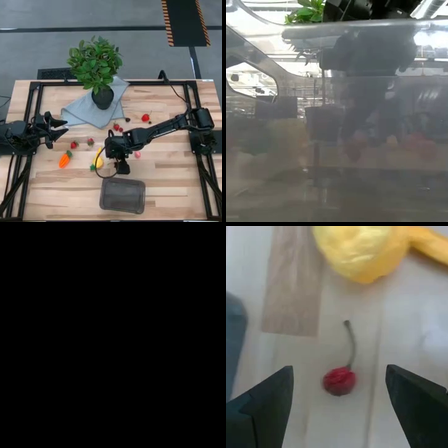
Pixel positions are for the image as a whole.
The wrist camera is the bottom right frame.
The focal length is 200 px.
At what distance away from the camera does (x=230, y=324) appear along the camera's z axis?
13.4 centimetres

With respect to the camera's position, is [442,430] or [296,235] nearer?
[442,430]

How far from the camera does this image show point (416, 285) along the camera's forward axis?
0.444 feet

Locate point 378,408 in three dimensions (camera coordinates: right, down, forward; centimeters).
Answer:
(2.7, 4.7, 13.4)

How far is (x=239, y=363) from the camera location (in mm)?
151

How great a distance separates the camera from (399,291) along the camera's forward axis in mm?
137

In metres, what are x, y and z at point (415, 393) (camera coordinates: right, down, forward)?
(0.030, 0.022, 0.081)

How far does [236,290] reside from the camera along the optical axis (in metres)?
0.16

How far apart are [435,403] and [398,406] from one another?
0.03m

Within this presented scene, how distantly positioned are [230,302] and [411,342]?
0.13 metres

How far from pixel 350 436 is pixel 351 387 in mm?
35

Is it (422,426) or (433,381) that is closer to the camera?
(422,426)

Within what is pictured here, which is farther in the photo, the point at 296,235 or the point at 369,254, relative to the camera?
the point at 296,235

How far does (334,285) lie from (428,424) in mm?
104

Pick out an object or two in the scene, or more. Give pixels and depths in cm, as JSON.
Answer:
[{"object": "small red cherry", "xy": [338, 379], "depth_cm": 12.8}]

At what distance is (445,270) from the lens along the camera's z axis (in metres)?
0.13

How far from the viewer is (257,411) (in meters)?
0.06

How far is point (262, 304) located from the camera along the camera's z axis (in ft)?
0.50
